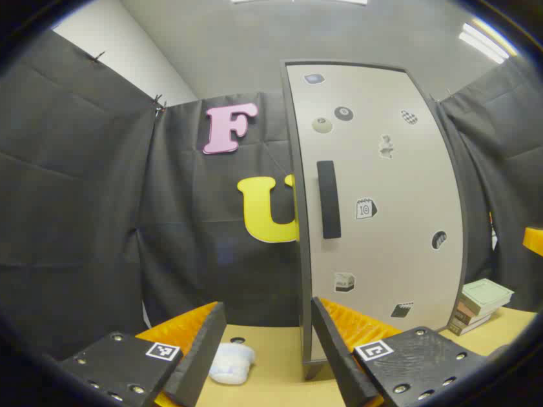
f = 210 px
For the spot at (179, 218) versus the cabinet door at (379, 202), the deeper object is the spot at (179, 218).
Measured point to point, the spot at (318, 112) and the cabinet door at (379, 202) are 257 millimetres apart.
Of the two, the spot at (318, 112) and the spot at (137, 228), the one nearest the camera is the spot at (318, 112).
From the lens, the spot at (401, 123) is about 382 millimetres away.
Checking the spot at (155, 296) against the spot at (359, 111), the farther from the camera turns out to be the spot at (155, 296).
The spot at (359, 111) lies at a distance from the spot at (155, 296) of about 1207 millimetres.
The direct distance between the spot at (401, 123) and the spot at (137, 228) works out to 1202 millimetres.
